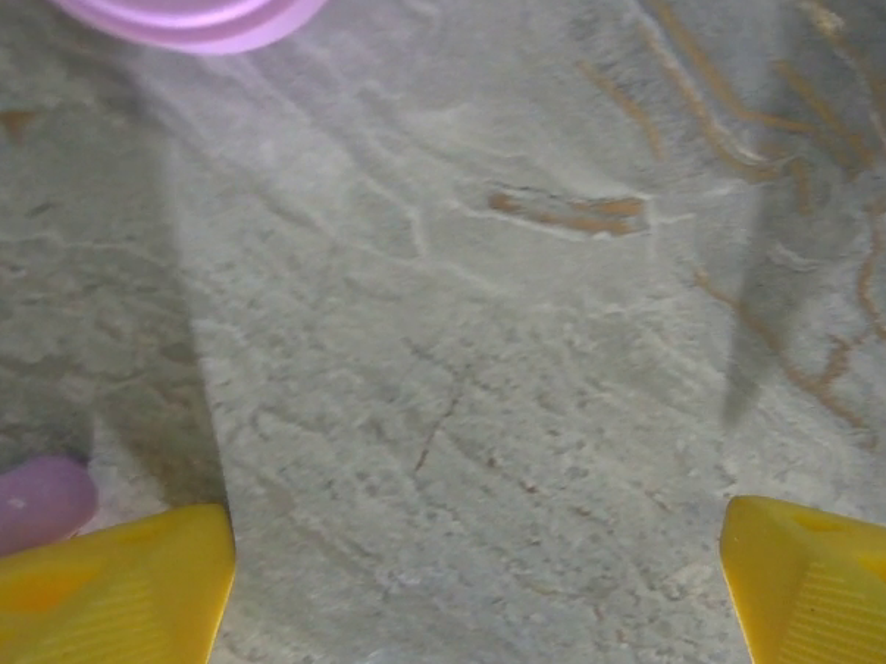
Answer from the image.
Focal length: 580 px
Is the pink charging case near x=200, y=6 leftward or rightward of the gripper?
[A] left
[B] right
A
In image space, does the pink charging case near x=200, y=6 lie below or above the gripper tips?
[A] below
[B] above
B
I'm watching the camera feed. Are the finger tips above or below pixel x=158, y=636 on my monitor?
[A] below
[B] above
B
